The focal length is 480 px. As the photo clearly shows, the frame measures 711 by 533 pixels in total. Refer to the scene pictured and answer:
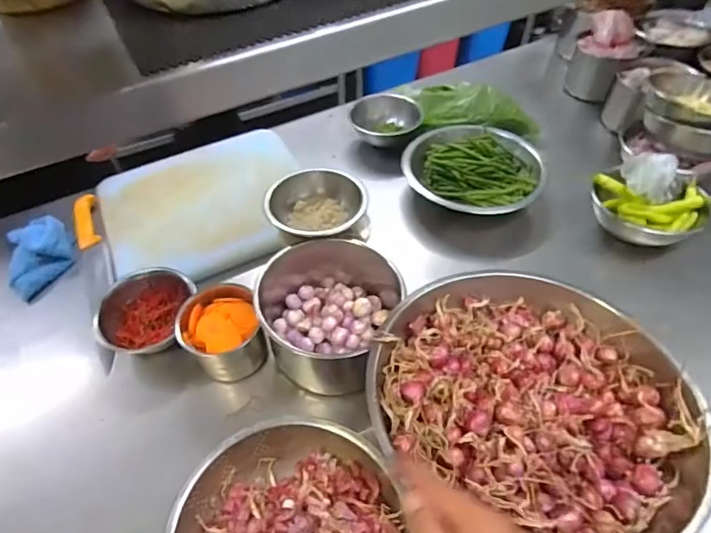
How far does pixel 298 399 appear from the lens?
2.211 ft

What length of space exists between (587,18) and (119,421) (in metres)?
1.374

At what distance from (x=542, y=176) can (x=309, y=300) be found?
489 mm

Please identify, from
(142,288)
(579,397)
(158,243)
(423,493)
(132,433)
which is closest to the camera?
(423,493)

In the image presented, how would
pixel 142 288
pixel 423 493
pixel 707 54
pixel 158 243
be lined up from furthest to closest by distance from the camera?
pixel 707 54 > pixel 158 243 > pixel 142 288 > pixel 423 493

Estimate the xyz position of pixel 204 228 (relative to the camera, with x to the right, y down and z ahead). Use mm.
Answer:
(-299, -74, 917)

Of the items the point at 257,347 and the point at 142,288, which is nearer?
the point at 257,347

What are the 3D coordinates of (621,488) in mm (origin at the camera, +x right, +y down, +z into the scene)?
(263, 222, 507)

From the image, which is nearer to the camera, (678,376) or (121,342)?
(678,376)

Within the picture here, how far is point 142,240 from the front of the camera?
85.3 centimetres

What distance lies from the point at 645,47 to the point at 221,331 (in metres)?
1.133

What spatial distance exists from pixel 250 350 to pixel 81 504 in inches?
11.45

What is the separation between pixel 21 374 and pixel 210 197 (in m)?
0.450

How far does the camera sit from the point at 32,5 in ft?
1.208

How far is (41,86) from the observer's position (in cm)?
42.8

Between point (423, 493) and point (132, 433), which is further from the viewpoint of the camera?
point (132, 433)

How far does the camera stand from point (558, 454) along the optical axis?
0.535 m

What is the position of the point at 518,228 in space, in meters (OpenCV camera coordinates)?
(0.299, -0.071, 0.925)

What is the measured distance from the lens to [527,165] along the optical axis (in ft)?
3.108

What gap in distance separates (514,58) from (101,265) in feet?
3.861

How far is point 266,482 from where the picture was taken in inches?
22.23

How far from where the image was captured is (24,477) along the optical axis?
60.1 centimetres

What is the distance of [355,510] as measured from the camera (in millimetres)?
511
